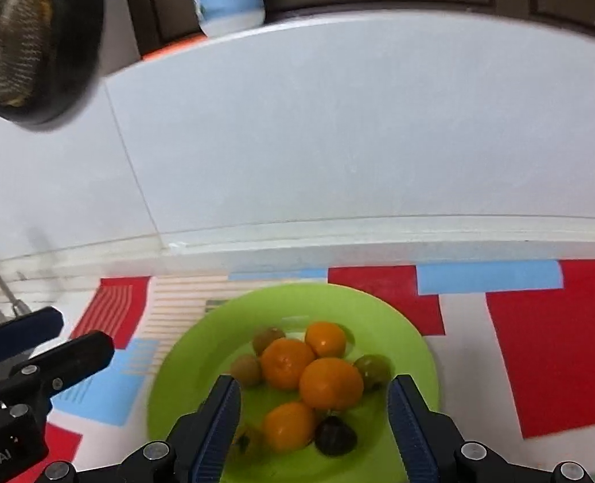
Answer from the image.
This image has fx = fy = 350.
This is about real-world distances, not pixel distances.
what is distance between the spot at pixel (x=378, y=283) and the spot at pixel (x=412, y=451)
247 mm
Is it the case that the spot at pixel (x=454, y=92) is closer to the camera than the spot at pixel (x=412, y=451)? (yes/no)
no
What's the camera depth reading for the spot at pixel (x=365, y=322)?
280 mm
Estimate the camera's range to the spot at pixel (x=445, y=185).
298 mm
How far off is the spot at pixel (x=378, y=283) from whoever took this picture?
321 mm
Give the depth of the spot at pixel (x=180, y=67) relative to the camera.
269 mm
